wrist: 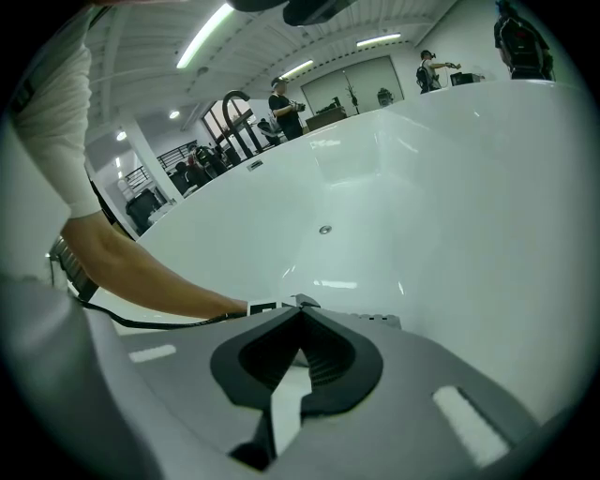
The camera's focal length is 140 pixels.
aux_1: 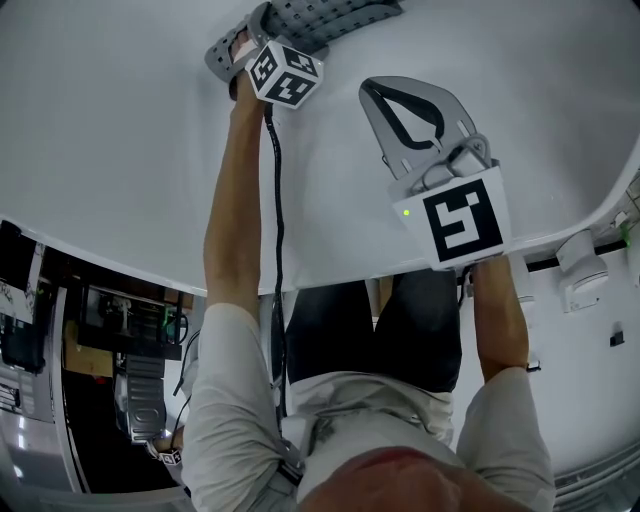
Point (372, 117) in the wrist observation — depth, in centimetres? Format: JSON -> {"value_cm": 75.1}
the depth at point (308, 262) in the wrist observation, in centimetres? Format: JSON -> {"value_cm": 65.0}
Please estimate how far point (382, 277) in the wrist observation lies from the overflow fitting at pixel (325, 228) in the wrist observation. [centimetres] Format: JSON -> {"value_cm": 40.8}
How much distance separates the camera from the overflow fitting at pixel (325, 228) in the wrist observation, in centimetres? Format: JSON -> {"value_cm": 76.8}
